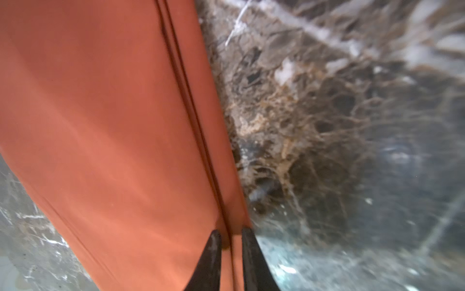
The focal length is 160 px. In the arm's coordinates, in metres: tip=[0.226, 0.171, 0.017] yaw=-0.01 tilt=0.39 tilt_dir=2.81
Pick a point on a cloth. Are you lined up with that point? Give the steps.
Cloth: pixel (115, 147)
Where the gripper would land: (235, 231)
Error right in the picture ≈ -0.076 m
Error up in the picture ≈ 0.044 m
Picture right, in the arm's axes = (cos(yaw), sin(yaw)) = (cos(-0.01), sin(-0.01)) = (1.000, -0.010)
Picture up, in the arm's axes = (-sin(yaw), cos(yaw)) = (0.010, 1.000)
Move = error right × picture right + error up × picture up = -0.076 × (1.000, -0.010) + 0.044 × (0.010, 1.000) = (-0.076, 0.045) m
Target = tip + move = (0.226, 0.171) + (-0.076, 0.045) = (0.150, 0.216) m
Length of the move = √((-0.076)² + 0.045²) = 0.088 m
Lined up (within 0.02 m)? 0.088 ≥ 0.02, so no
